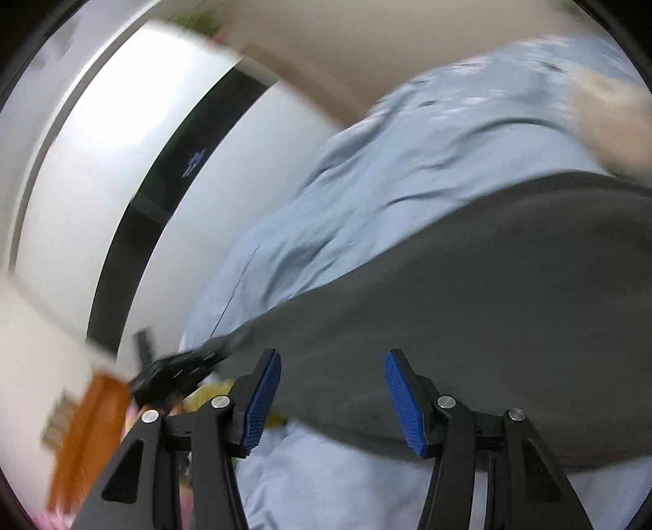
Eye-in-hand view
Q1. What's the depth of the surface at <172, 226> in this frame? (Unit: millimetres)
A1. About 1138 mm.

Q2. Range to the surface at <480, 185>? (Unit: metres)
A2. I'd say 0.20 m.

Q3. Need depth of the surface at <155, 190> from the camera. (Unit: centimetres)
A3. Roughly 104 cm from the viewpoint.

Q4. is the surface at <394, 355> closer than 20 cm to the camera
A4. yep

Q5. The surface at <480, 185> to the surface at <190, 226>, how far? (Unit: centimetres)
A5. It's about 135 cm.

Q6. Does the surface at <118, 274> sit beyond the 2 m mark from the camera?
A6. nope

